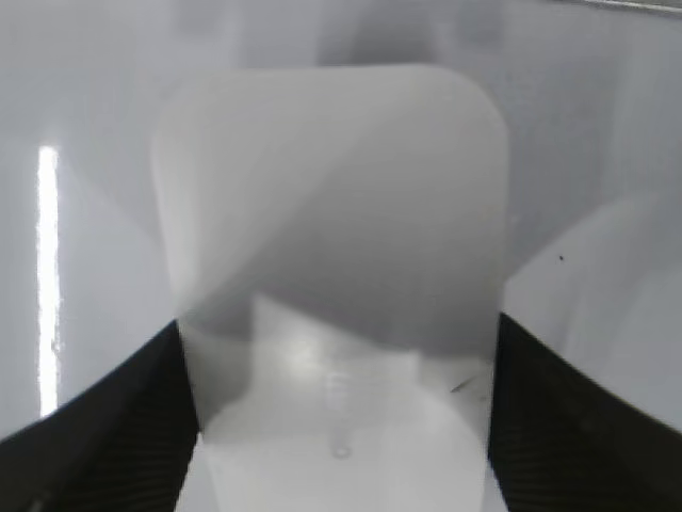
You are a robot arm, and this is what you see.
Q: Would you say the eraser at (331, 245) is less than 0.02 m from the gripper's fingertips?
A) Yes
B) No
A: B
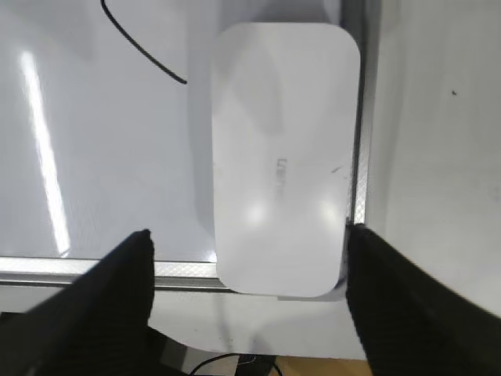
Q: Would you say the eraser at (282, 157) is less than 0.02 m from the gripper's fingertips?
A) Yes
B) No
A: B
